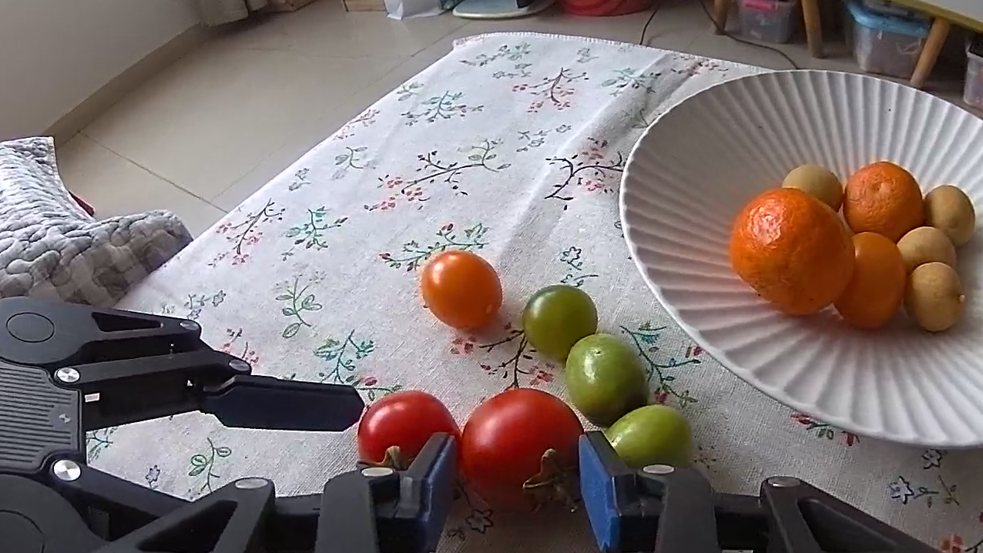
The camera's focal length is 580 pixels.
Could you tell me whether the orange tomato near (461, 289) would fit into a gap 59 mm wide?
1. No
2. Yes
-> 2
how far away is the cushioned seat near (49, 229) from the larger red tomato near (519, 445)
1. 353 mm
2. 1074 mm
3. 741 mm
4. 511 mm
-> 1
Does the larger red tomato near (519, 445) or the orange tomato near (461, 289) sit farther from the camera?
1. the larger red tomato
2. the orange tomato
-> 2
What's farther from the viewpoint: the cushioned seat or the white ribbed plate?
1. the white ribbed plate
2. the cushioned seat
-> 2
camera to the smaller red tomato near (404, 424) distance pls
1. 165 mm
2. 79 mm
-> 1
